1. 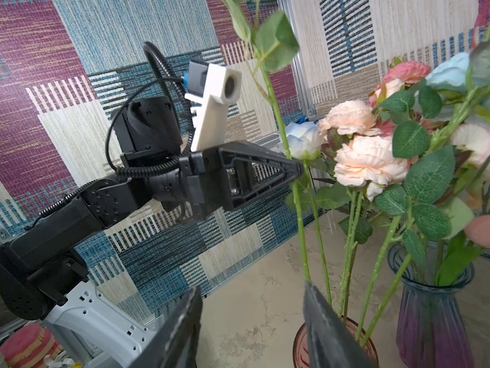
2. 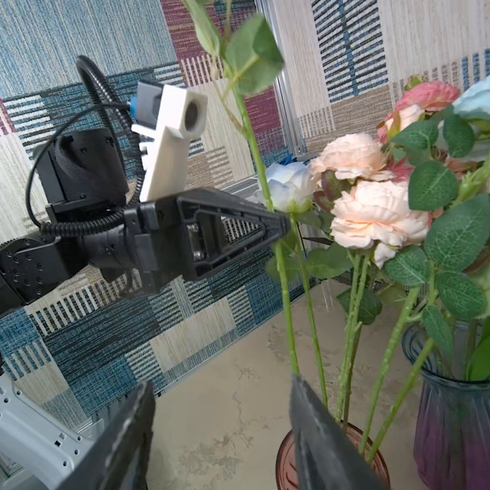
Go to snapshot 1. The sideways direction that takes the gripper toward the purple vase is right.
